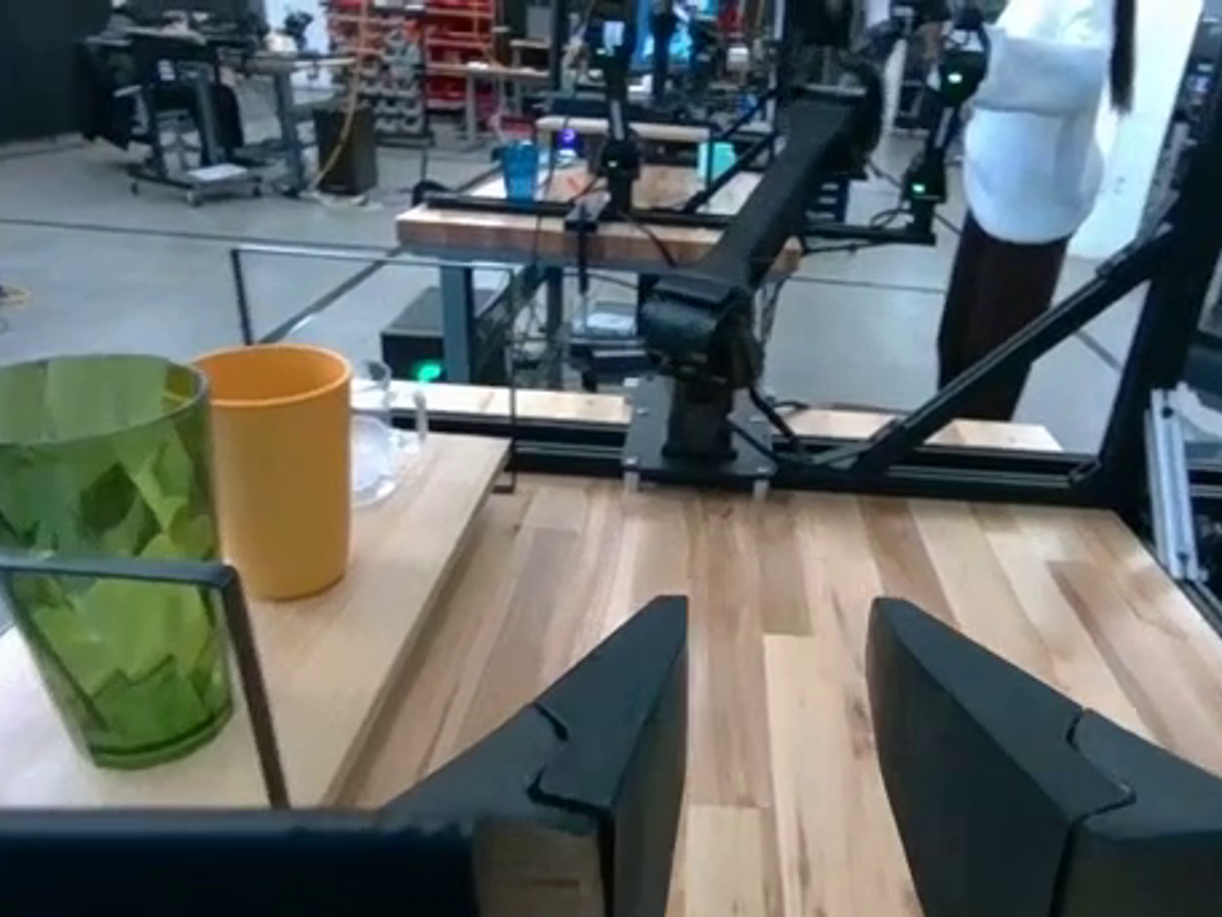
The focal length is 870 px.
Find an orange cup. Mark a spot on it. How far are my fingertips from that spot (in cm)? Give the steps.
Where the fingertips would meet: at (794, 642), depth ≈ 11.0 cm
Orange cup: at (285, 465), depth ≈ 43.1 cm
Ahead = object depth − fingertip depth = 43.1 − 11.0 = 32.1 cm
Right of the fingertips ≈ -22.4 cm
Down from the fingertips ≈ -3.2 cm
Distance = √(ahead² + right² + down²) = √(32.1² + (-22.4)² + (-3.2)²) = 39.3 cm
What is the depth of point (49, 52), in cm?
460.1
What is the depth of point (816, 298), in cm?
407.9
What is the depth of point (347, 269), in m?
4.057
